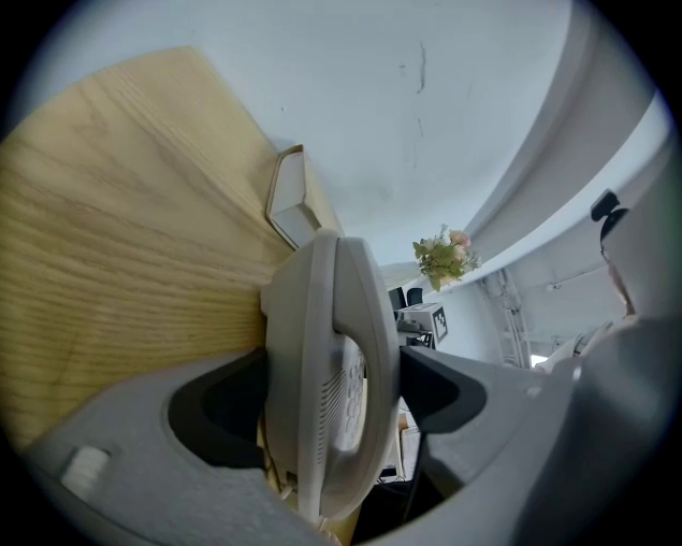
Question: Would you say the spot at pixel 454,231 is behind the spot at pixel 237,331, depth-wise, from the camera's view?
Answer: Yes.

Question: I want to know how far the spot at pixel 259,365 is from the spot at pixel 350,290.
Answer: ~58 millimeters.

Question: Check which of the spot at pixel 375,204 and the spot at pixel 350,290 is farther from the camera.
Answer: The spot at pixel 375,204.

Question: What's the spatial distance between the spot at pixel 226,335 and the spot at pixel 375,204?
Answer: ~414 millimeters.

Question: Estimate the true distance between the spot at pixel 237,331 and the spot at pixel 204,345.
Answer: ~25 millimeters.

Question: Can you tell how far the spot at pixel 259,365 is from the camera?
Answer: ~68 millimeters.

